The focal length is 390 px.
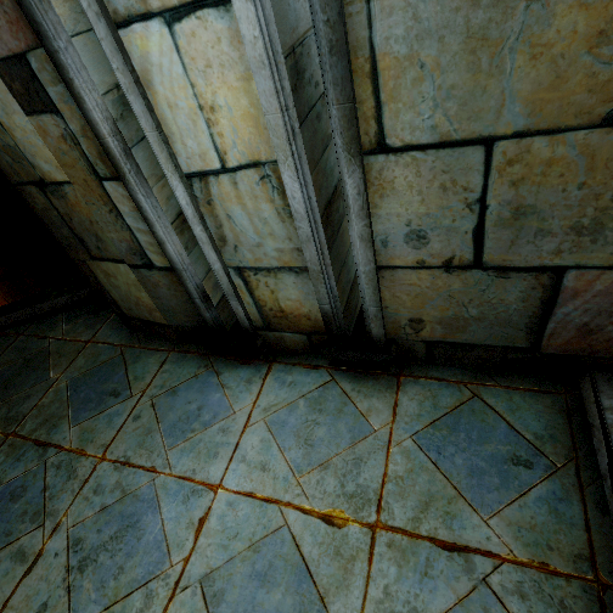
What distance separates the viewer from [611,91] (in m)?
1.31

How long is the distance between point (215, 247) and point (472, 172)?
4.76 feet

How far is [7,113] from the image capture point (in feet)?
6.97

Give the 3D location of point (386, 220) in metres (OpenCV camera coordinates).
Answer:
(0.39, -0.42, 1.91)

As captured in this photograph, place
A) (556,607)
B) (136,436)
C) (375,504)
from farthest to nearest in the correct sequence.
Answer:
(136,436)
(375,504)
(556,607)

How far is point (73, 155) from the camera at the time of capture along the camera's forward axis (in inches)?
85.6

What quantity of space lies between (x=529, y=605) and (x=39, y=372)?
383 centimetres

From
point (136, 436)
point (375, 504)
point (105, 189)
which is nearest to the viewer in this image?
point (375, 504)

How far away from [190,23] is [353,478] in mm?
2286

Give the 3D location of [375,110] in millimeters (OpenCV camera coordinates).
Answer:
(275, -787, 1561)

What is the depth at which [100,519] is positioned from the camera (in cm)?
234

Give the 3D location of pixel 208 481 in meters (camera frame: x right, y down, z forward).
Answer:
(-0.60, 1.06, 2.36)

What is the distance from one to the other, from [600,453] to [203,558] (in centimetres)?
212

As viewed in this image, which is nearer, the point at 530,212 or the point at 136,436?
the point at 530,212

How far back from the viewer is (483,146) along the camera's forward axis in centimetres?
154

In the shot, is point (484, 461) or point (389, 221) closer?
point (389, 221)

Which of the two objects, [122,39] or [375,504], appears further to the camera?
[375,504]

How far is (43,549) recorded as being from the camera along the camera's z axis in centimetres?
229

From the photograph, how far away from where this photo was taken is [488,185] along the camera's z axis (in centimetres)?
165

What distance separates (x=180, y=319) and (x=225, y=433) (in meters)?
1.00

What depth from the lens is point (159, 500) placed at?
2.34m

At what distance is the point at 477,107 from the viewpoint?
4.77 feet

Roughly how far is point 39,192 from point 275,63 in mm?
1958
